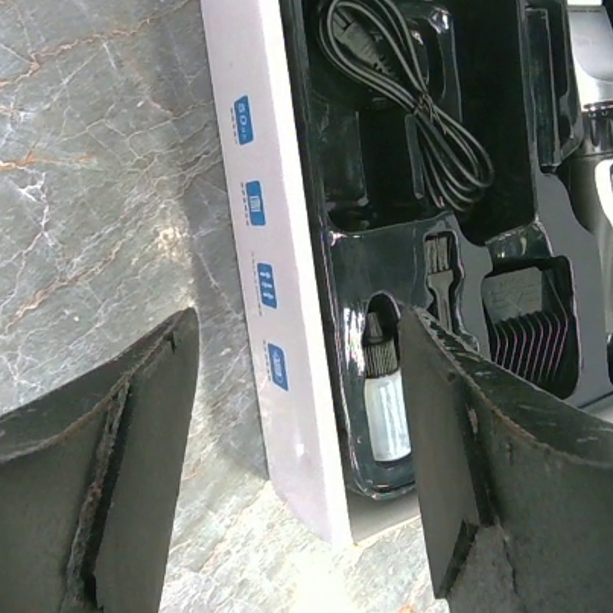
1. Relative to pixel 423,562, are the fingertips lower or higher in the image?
Higher
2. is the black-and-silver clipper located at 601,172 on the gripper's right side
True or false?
True
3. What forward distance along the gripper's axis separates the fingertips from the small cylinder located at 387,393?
Approximately 1.3 cm
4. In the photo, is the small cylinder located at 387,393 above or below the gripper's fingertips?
Below
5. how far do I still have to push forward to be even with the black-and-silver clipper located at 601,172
Approximately 11.1 cm
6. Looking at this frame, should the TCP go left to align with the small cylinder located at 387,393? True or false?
False
